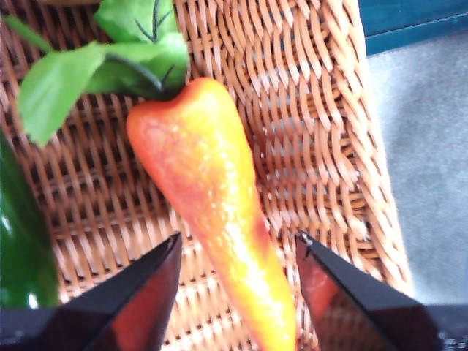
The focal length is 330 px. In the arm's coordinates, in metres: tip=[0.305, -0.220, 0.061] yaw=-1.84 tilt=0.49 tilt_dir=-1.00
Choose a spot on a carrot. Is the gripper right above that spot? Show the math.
Carrot: at (208, 197)
Spot straight below the gripper: (210, 234)
Error right in the picture ≈ -0.012 m
Error up in the picture ≈ 0.022 m
Picture right, in the arm's axes = (cos(yaw), sin(yaw)) = (cos(-1.84), sin(-1.84)) = (-0.266, -0.964)
Picture up, in the arm's axes = (-sin(yaw), cos(yaw)) = (0.964, -0.266)
Move = error right * picture right + error up * picture up = -0.012 * (-0.266, -0.964) + 0.022 * (0.964, -0.266) = (0.024, 0.006) m
Goal = tip + move = (0.305, -0.220) + (0.024, 0.006) = (0.329, -0.214) m
Distance to move = sqrt(0.024^2 + 0.006^2) = 0.025 m
Lined up (within 0.02 m)? 0.025 >= 0.02, so no
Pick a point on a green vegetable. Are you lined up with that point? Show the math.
Green vegetable: at (23, 248)
Spot straight below the gripper: (210, 234)
Error right in the picture ≈ -0.074 m
Error up in the picture ≈ 0.005 m (measured in the arm's xy plane; from this camera angle, the point appears below the landing spot)
Picture right, in the arm's axes = (cos(yaw), sin(yaw)) = (cos(-1.84), sin(-1.84)) = (-0.266, -0.964)
Picture up, in the arm's axes = (-sin(yaw), cos(yaw)) = (0.964, -0.266)
Move = error right * picture right + error up * picture up = -0.074 * (-0.266, -0.964) + 0.005 * (0.964, -0.266) = (0.025, 0.070) m
Goal = tip + move = (0.305, -0.220) + (0.025, 0.070) = (0.330, -0.150) m
Distance to move = sqrt(0.025^2 + 0.070^2) = 0.074 m
Lined up (within 0.02 m)? 0.074 >= 0.02, so no
